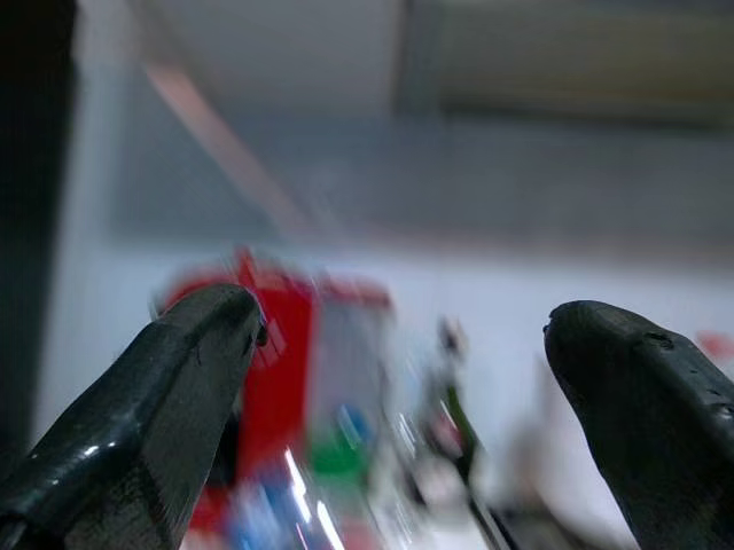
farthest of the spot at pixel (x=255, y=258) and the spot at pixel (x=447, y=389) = spot at pixel (x=255, y=258)
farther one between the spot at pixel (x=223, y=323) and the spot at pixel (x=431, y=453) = spot at pixel (x=431, y=453)
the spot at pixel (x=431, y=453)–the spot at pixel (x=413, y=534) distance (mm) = 91
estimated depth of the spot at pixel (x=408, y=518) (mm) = 552
